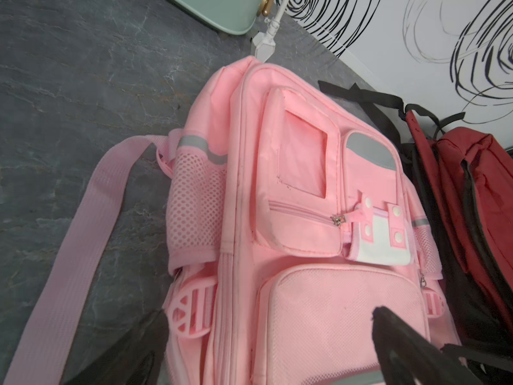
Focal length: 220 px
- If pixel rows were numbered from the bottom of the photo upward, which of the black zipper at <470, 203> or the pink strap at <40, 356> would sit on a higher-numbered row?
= the black zipper
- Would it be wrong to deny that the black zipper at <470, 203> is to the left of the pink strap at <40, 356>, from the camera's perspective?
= no
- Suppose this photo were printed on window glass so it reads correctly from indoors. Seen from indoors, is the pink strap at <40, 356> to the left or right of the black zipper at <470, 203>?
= left
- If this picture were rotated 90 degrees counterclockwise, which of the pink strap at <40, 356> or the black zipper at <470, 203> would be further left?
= the black zipper
